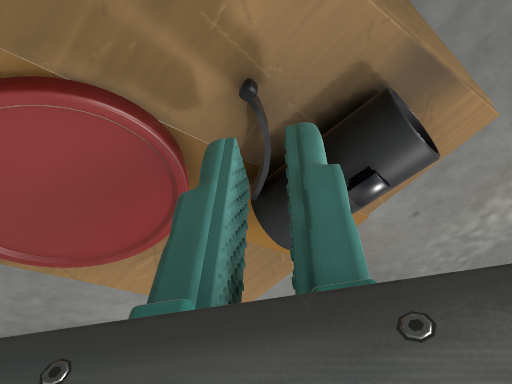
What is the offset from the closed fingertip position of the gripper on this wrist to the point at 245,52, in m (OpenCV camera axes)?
(-0.007, -0.037, 0.005)

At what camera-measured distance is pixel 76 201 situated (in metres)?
0.19

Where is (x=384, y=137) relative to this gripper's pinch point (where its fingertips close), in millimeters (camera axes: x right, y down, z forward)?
(42, -8, 10)

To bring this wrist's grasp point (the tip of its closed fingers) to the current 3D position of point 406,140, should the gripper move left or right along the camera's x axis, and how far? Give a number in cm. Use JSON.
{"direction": "right", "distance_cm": 4.9}

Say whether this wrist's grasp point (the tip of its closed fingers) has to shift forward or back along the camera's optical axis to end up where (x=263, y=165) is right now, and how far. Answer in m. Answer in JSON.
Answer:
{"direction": "forward", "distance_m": 0.029}

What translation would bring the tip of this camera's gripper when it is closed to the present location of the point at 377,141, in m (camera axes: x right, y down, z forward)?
(0.040, -0.006, 0.011)

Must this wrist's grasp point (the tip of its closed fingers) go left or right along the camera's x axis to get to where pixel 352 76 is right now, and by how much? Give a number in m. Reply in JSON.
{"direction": "right", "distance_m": 0.033}

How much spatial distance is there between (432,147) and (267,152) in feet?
0.21

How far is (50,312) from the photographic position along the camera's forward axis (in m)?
0.49

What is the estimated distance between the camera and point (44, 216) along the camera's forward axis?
0.19 metres

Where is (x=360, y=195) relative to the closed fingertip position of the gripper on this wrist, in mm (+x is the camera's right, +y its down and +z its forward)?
(35, 13, 16)

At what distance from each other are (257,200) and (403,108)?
0.07 meters

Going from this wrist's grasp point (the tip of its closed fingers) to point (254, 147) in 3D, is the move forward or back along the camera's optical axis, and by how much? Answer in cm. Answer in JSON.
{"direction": "forward", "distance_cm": 4.0}

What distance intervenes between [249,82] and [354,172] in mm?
51

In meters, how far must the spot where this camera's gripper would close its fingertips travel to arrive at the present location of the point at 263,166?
0.03

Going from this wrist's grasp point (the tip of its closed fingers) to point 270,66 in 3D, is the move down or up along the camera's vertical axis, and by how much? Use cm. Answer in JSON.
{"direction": "up", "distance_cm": 3.4}

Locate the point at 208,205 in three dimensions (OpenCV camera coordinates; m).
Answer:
(-0.012, 0.003, 0.115)

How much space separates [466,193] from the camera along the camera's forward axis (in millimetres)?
456

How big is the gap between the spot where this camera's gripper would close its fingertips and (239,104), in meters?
0.03

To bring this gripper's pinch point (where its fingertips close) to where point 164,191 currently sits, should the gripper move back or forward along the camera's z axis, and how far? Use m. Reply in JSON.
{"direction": "forward", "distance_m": 0.041}
